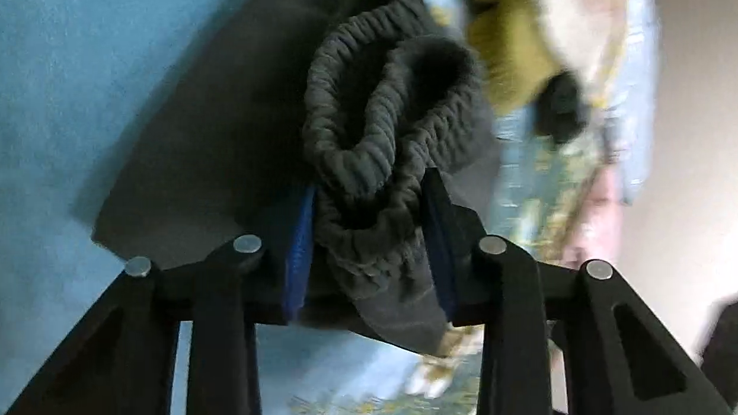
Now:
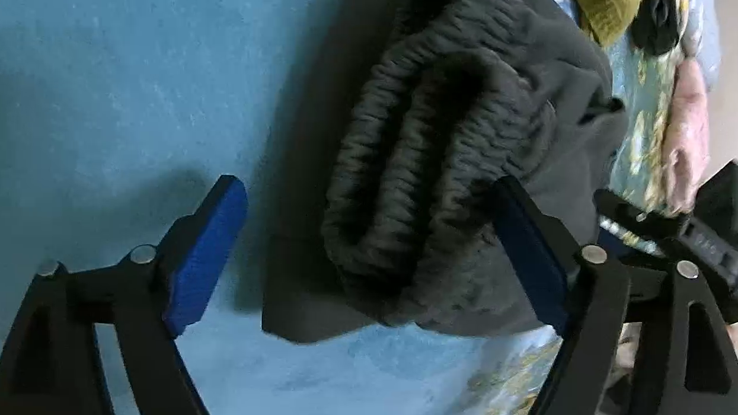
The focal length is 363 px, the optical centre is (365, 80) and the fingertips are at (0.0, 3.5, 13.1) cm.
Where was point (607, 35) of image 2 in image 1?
[496, 102]
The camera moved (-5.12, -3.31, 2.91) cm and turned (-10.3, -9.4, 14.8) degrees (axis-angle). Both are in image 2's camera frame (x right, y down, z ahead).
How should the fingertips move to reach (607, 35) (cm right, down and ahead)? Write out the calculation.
Same point in image 1: (496, 102)
Lens distortion: too large to triangulate
Depth ≈ 27.0 cm
Right of the camera ≈ 21.6 cm
Down from the camera ≈ -4.0 cm
Offset = (right, down, depth) − fingertips = (21.6, -4.0, 27.0) − (0.0, 3.5, 13.1) = (21.6, -7.5, 13.9) cm
Between the fingers? no
